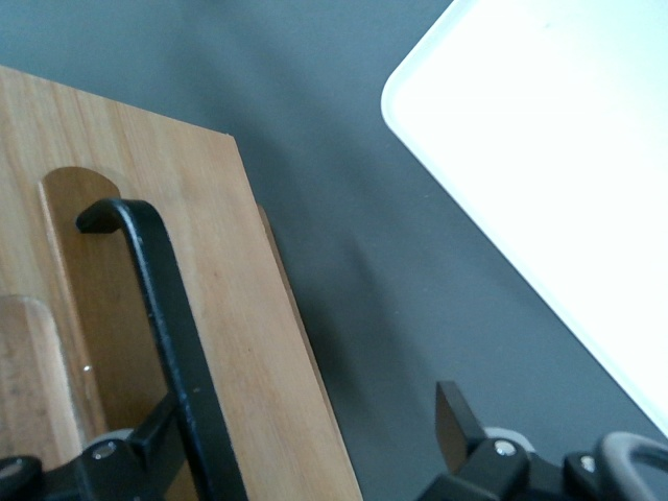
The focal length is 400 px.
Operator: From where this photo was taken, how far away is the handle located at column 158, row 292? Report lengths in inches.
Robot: 5.1 inches
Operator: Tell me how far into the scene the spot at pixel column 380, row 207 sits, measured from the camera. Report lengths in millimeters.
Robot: 381 millimeters
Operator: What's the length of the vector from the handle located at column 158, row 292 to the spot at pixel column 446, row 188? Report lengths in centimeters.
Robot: 27.4 centimeters
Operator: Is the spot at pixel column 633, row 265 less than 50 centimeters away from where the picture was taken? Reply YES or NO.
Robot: YES
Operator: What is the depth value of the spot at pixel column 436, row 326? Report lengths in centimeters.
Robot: 36.0 centimeters
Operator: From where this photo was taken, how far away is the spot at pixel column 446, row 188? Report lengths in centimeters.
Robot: 34.7 centimeters
